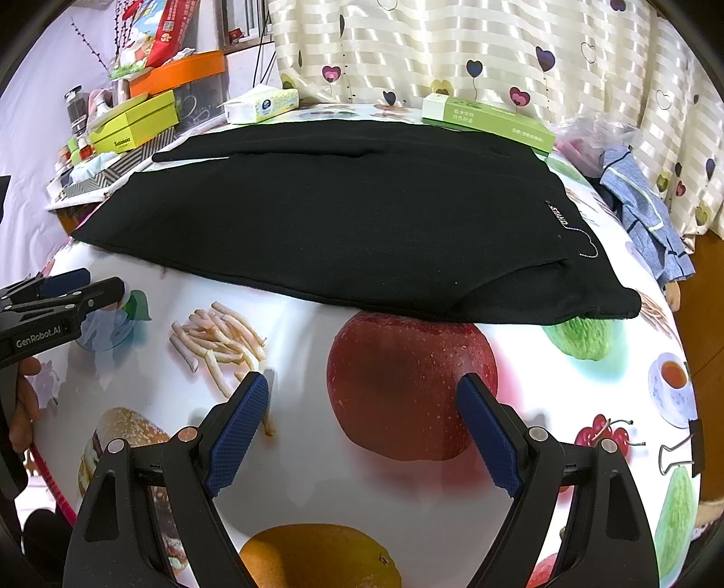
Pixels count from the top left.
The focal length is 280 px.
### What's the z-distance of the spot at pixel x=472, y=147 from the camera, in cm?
~28.9 cm

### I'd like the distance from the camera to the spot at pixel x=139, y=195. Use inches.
~9.9 in

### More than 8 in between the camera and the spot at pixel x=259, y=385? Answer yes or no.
no

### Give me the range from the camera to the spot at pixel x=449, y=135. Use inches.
~12.6 in

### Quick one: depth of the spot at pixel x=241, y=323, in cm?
~14.3 cm

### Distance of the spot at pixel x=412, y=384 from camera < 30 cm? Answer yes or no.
yes

